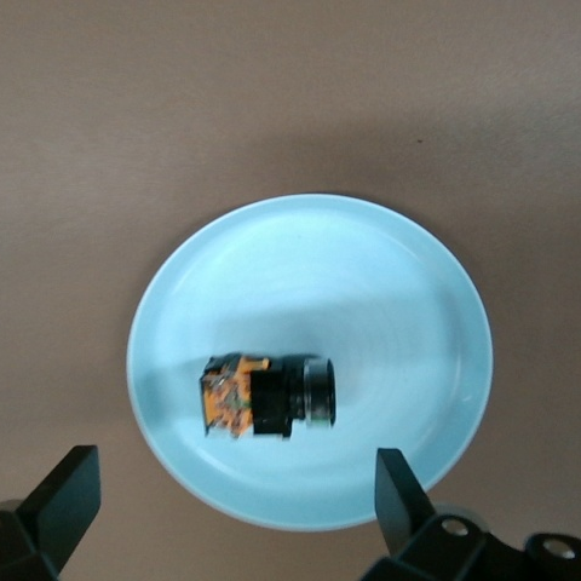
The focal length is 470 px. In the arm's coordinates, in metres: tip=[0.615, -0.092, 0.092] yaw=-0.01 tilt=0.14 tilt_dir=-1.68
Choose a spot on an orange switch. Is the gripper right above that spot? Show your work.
Orange switch: at (266, 396)
Going straight down, the gripper lands at: (247, 390)
Gap right in the image ~ 0.009 m
Gap up in the image ~ -0.003 m
Image right, in the arm's axes = (cos(yaw), sin(yaw)) = (cos(-0.01), sin(-0.01)) = (1.000, -0.010)
Image up, in the arm's axes = (-sin(yaw), cos(yaw)) = (0.010, 1.000)
Move = gap right * image right + gap up * image up = 0.009 * (1.000, -0.010) + (-0.003) * (0.010, 1.000) = (0.009, -0.003) m
New position = tip + move = (0.615, -0.092) + (0.009, -0.003) = (0.624, -0.095) m
Distance to move = sqrt(0.009**2 + (-0.003)**2) = 0.009 m
Lined up (within 0.02 m)? 0.009 < 0.02, so yes
